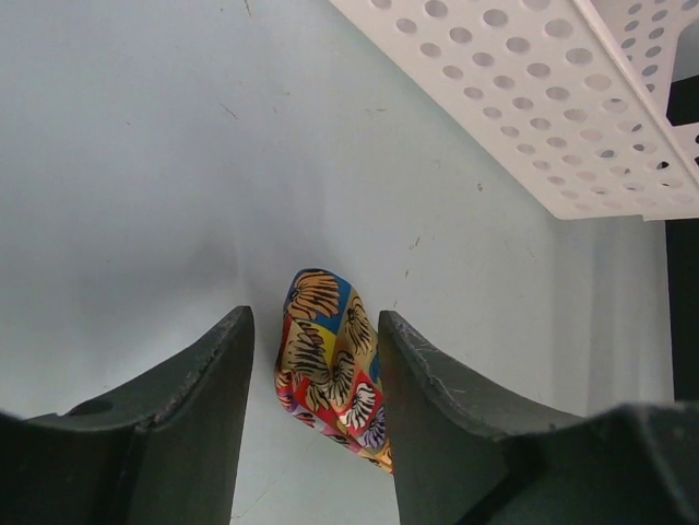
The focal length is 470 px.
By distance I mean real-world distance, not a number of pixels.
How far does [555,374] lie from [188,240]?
23.8 cm

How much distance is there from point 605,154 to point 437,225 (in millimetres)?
81

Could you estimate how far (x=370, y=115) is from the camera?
206mm

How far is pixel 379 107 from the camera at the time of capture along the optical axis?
209 millimetres

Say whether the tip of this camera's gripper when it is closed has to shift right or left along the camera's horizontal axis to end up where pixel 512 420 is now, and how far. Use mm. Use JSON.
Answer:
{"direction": "right", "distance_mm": 34}

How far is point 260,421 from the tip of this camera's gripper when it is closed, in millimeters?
47

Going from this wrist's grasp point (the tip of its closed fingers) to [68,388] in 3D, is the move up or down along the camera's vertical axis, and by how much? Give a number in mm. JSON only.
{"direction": "down", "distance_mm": 18}

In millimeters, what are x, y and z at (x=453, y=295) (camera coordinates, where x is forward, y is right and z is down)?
(235, 51, 16)

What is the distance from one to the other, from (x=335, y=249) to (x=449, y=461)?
12.7 centimetres

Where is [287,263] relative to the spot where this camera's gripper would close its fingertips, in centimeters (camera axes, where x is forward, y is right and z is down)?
(2.8, -1.2, -1.8)

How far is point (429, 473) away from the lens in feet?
0.272

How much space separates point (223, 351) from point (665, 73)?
31.1cm

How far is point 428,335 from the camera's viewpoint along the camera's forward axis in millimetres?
223

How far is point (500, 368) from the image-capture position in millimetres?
257

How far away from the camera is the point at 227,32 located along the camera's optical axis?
16.4 cm

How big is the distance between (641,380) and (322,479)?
0.297 meters

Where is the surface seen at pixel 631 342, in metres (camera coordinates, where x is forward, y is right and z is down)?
(0.359, 0.209, 0.060)

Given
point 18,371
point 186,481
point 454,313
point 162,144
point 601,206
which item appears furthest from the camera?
point 601,206

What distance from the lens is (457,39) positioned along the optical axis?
7.26 inches

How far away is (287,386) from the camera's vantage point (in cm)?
14.2

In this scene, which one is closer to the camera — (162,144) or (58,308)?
(58,308)

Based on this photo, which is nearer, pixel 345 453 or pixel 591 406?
pixel 345 453

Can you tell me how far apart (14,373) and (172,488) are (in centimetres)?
8.3

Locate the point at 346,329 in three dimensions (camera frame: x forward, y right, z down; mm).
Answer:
(143, -1, 20)

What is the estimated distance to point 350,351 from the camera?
0.474 feet

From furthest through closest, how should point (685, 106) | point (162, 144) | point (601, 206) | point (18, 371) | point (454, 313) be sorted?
point (685, 106) → point (601, 206) → point (454, 313) → point (162, 144) → point (18, 371)

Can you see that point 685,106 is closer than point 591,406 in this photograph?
No
